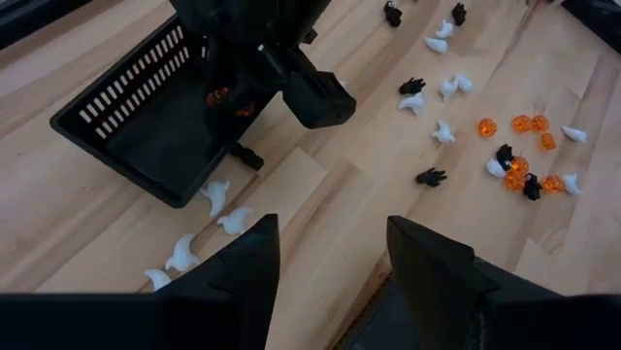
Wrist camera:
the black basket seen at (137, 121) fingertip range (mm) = 259
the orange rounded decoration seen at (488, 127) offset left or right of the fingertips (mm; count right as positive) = +216
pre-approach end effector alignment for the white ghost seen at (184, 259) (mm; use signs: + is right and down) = [-118, +98]
